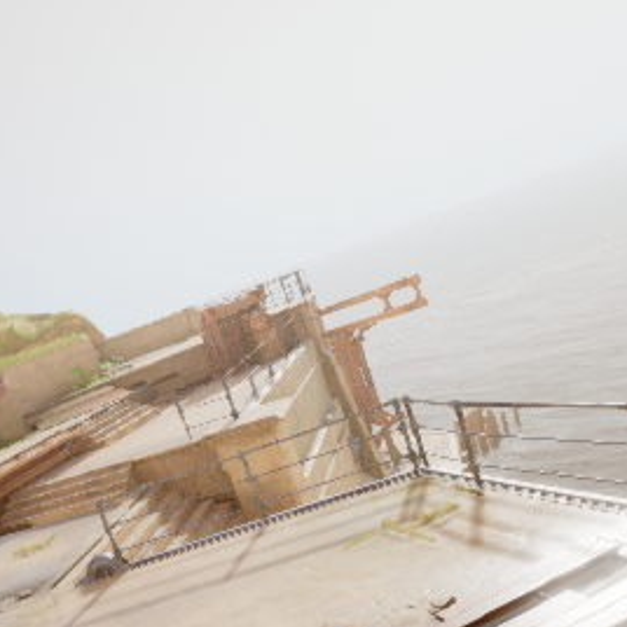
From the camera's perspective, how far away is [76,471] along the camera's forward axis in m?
15.2

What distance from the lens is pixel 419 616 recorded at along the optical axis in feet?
20.1

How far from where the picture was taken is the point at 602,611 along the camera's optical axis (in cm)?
540

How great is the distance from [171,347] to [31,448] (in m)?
11.1

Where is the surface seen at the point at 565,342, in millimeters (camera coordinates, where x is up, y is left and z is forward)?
(-2440, -15248, 52590)

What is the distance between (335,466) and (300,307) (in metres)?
6.01

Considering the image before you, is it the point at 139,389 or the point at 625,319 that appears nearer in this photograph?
the point at 139,389

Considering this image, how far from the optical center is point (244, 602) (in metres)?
7.36

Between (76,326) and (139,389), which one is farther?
(76,326)

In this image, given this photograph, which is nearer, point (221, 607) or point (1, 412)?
point (221, 607)

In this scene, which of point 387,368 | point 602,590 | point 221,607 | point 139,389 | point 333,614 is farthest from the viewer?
point 387,368

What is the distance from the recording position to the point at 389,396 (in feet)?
175

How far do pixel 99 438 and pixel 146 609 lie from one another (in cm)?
1008

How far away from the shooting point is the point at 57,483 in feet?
47.5

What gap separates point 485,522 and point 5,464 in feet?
36.2

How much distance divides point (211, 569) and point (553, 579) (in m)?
4.02

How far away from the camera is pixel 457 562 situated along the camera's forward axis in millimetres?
7019

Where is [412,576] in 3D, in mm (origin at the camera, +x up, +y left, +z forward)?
(-2455, -887, 6963)

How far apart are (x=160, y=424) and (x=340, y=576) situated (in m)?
11.2

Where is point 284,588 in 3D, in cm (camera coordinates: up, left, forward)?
(-283, 30, 745)

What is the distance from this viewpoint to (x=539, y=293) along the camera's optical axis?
77.6 metres

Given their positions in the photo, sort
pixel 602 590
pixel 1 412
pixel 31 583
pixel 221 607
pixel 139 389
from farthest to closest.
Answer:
1. pixel 139 389
2. pixel 1 412
3. pixel 31 583
4. pixel 221 607
5. pixel 602 590

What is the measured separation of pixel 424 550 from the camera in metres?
7.47
